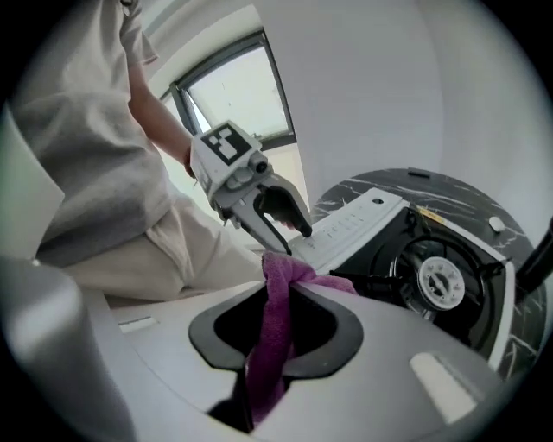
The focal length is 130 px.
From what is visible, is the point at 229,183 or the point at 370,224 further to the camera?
the point at 370,224

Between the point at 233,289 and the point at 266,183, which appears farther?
the point at 266,183

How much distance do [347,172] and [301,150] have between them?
31.5cm

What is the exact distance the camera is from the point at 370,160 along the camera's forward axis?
2.152 ft

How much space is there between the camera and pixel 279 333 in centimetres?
7.4

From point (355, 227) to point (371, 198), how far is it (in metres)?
0.099

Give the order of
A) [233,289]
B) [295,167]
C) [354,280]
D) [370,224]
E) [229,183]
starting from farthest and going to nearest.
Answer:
[295,167] → [370,224] → [229,183] → [354,280] → [233,289]

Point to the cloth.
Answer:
[277,345]

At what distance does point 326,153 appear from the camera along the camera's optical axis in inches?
27.38

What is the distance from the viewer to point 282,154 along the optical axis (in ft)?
3.496

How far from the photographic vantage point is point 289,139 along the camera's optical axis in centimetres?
95.0

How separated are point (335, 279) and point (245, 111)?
144.6 cm

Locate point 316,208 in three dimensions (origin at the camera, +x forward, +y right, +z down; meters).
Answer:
(0.404, 0.123, -0.032)

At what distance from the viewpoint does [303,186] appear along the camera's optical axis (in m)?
1.213

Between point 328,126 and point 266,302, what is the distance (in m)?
0.819

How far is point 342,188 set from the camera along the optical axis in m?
0.455

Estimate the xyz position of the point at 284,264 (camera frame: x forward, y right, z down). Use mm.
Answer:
(107, 6, 39)

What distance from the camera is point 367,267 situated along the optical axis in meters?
0.133
